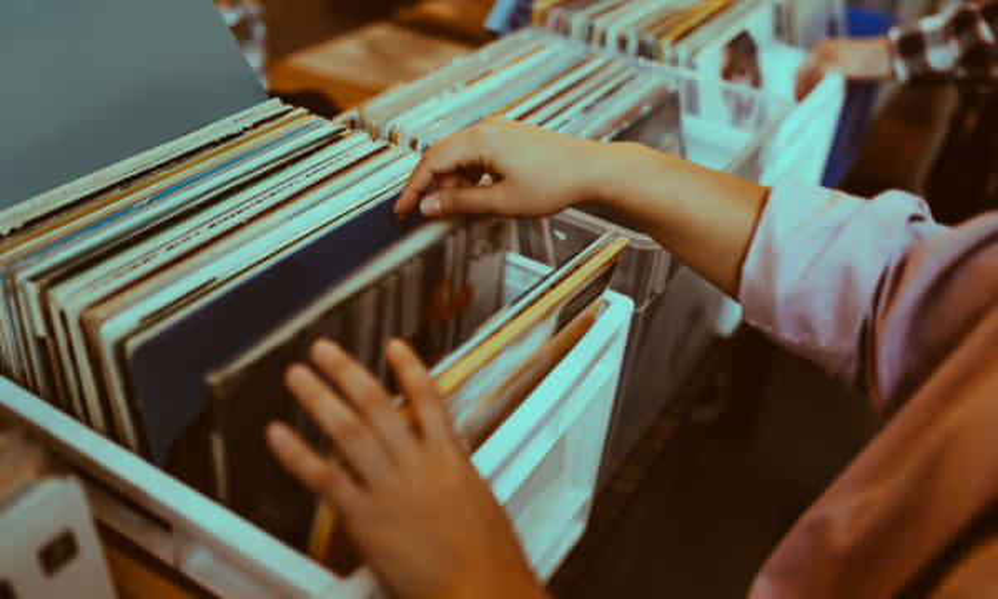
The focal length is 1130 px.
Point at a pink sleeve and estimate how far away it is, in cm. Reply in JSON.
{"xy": [829, 270], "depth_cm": 101.9}
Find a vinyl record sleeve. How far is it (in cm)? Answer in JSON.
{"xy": [222, 268], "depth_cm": 85.3}
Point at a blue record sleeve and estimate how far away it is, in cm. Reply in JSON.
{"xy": [245, 321], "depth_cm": 85.4}
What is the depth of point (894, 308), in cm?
98.8
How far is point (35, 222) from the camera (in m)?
0.889
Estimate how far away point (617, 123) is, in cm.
120.0
